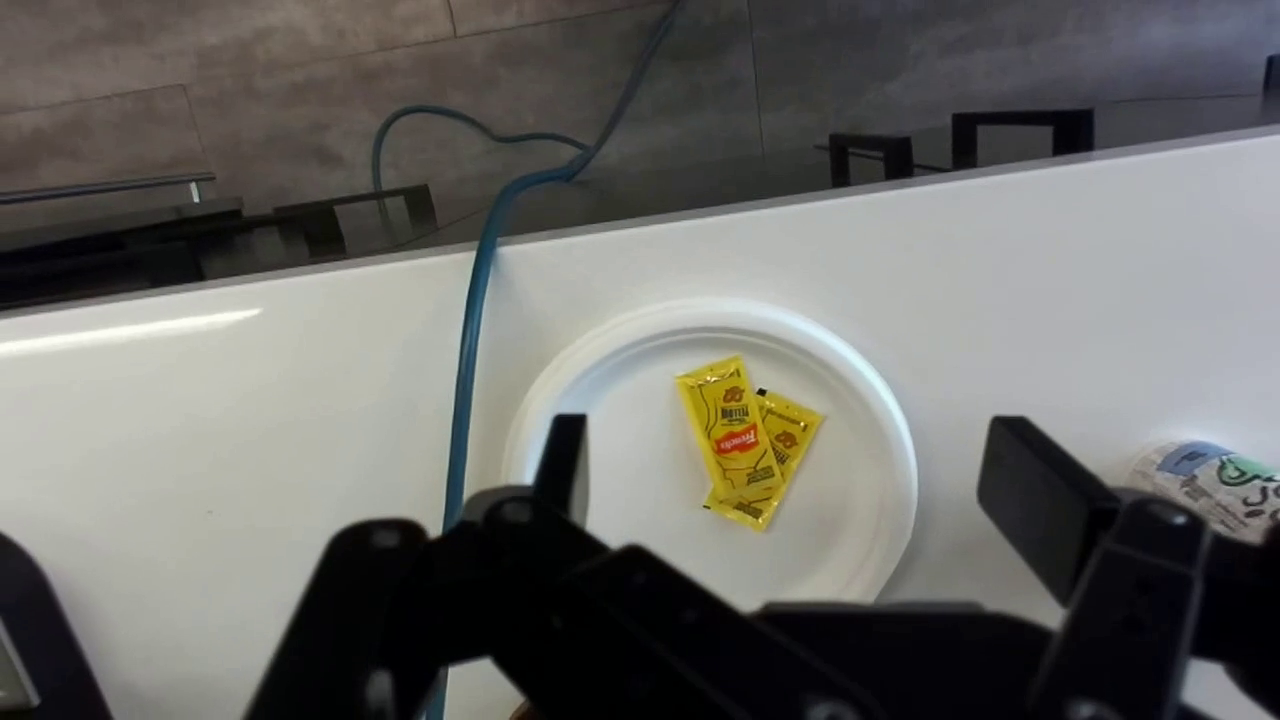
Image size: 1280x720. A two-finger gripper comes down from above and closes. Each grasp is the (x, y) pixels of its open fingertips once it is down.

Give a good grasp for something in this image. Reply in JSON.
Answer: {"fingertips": [[450, 355], [506, 362]]}

